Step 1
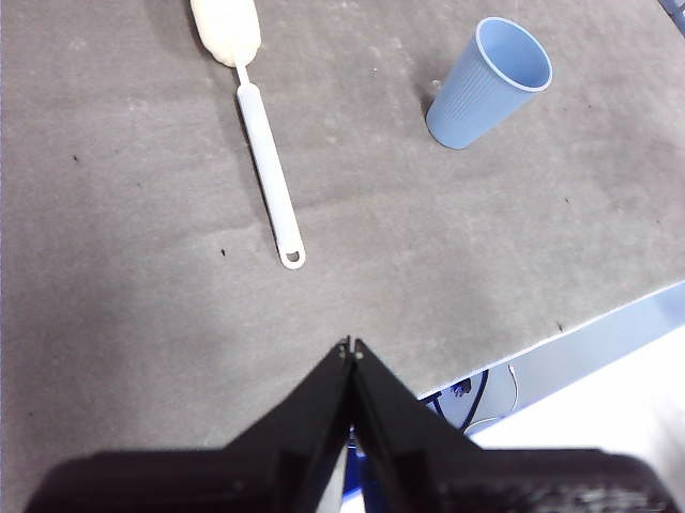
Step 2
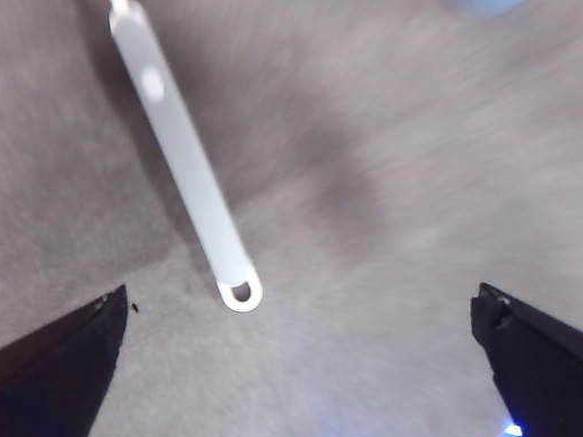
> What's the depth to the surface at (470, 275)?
about 29.2 cm
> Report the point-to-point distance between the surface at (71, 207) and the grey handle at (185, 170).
about 6.1 cm
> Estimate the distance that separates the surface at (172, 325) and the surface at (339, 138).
about 13.6 cm
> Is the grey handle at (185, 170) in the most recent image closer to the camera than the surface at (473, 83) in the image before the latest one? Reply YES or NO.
YES
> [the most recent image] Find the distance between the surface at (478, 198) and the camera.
about 30.0 cm
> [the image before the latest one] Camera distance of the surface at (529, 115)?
about 59.3 cm
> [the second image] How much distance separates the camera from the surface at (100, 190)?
about 26.9 cm
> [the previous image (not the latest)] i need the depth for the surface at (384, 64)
about 52.6 cm
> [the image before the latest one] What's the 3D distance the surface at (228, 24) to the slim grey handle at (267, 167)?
about 12.4 cm
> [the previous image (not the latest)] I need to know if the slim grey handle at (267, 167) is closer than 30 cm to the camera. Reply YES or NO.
NO
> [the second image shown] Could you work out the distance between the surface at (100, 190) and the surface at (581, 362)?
about 24.3 cm
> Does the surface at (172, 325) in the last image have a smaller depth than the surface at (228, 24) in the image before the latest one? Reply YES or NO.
YES
